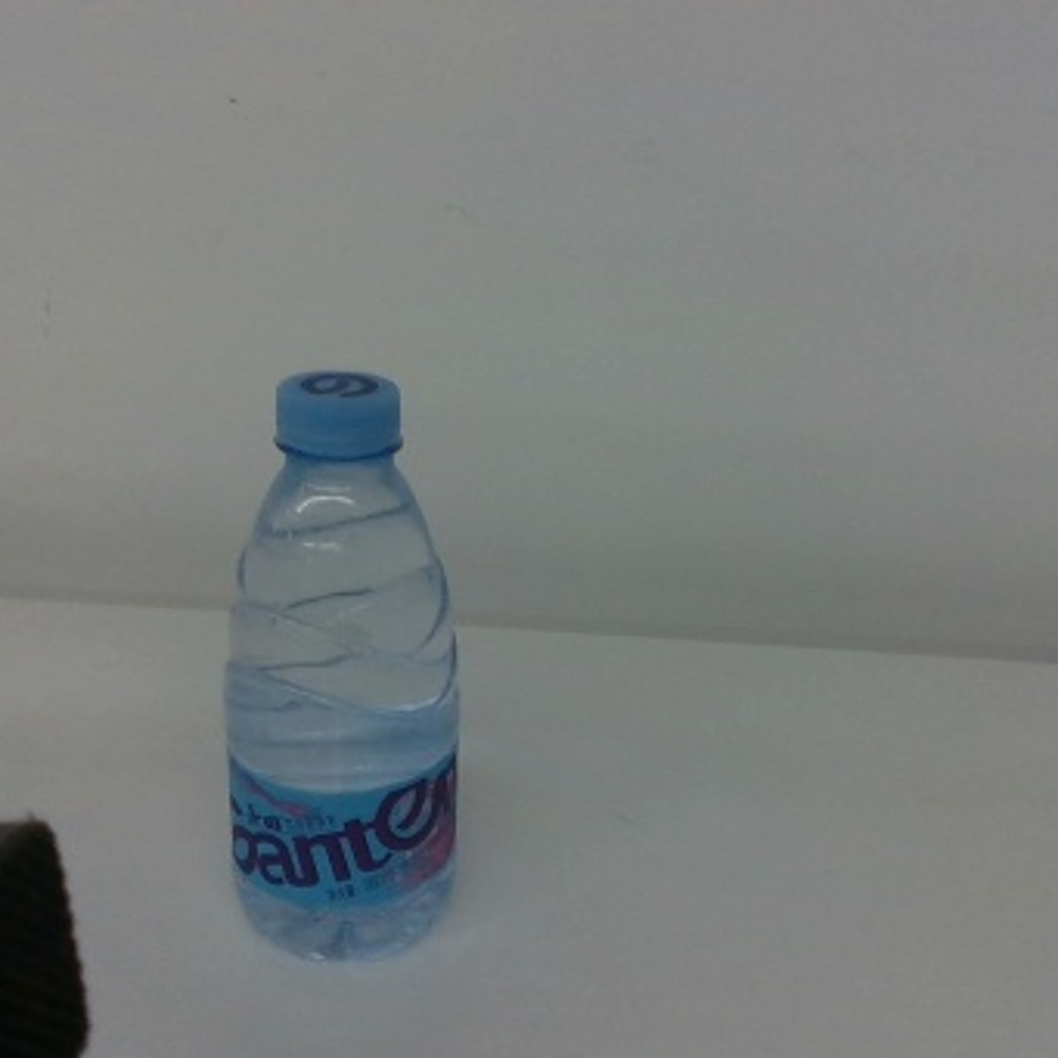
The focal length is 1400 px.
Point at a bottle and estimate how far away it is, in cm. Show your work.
Position in the image: (342, 640)
Endpoints: (342, 373), (342, 957)
Apparent size = 957 - 373 = 584 px
Actual size ~ 16.4 cm
Distance = focal length * actual size / apparent size = 1400 * 16.4 / 584 = 39.3 cm
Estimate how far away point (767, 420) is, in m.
0.620
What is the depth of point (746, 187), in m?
0.576
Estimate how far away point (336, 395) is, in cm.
35.3
